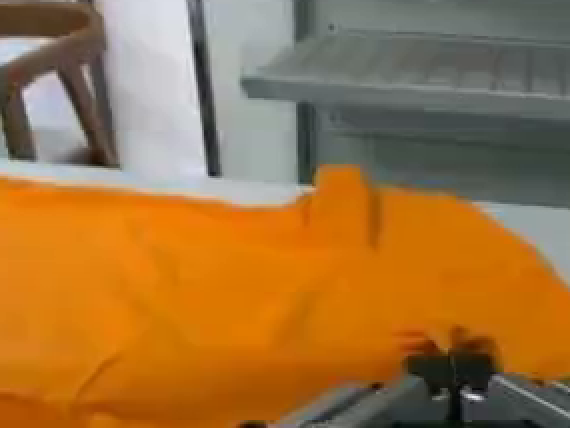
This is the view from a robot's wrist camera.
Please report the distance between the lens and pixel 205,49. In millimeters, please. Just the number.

1061

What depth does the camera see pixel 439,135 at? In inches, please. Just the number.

55.3

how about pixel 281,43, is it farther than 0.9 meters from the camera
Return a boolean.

True

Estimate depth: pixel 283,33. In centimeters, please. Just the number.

132.5

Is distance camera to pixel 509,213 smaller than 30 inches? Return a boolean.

True

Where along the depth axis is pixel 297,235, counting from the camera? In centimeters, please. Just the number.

47.6

